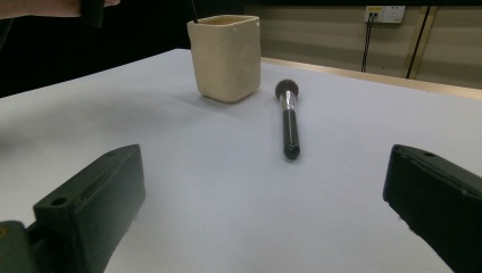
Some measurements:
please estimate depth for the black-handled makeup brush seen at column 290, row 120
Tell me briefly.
Close to 28.0 centimeters.

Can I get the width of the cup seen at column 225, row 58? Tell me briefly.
About 9.7 centimeters.

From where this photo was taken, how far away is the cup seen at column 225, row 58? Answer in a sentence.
That's 32.2 centimeters.

